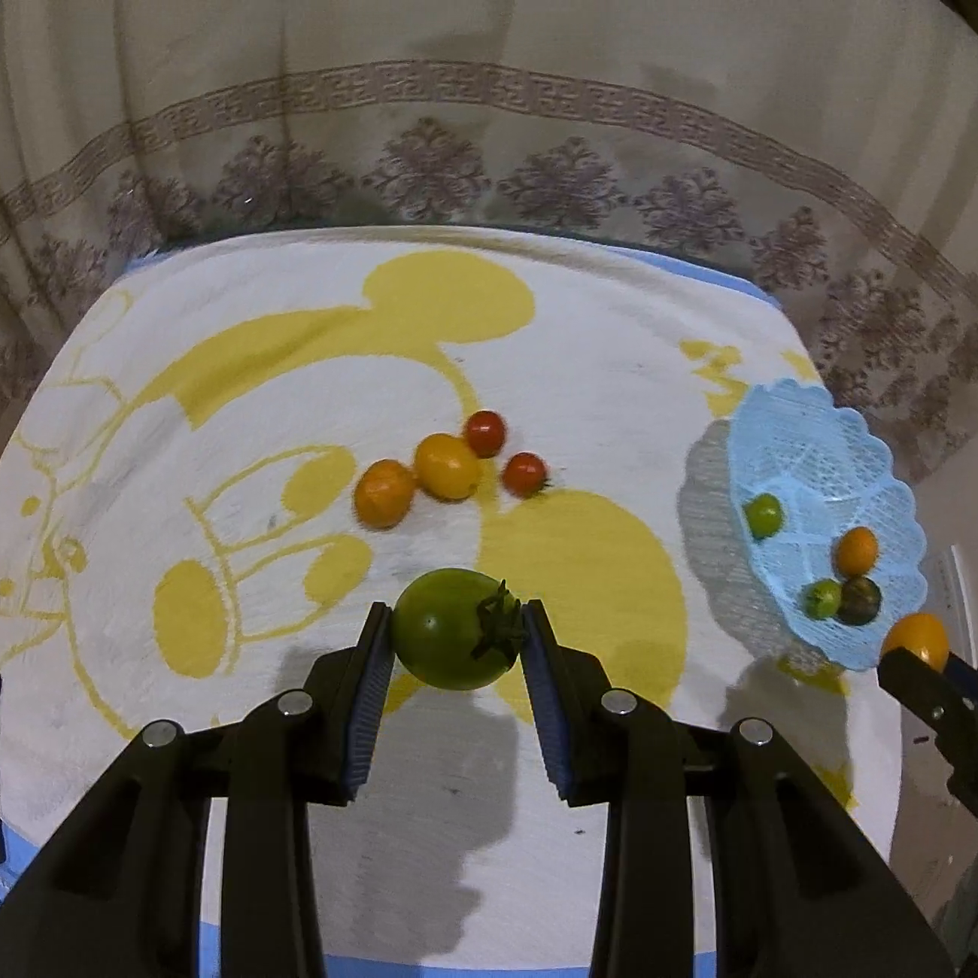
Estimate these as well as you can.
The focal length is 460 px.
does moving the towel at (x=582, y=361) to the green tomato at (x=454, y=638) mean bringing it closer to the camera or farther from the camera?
Closer
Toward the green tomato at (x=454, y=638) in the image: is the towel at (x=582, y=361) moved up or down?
Down
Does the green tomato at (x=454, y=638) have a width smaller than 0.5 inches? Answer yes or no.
No
